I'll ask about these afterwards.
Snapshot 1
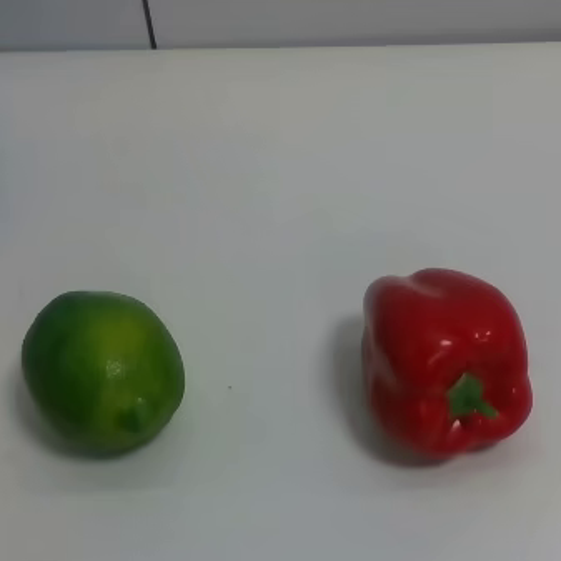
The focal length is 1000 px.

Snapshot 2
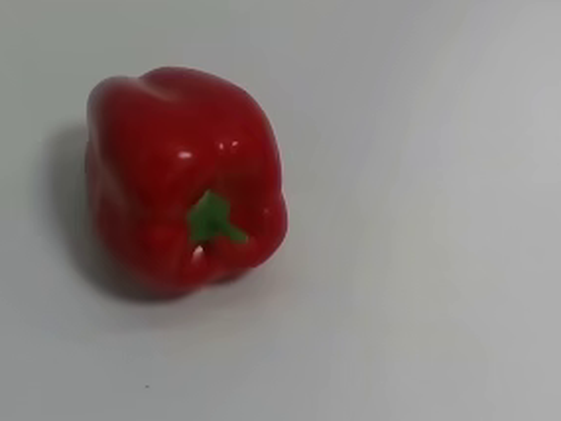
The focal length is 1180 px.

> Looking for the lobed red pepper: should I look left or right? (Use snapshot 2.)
left
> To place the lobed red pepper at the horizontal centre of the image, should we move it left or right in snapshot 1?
left
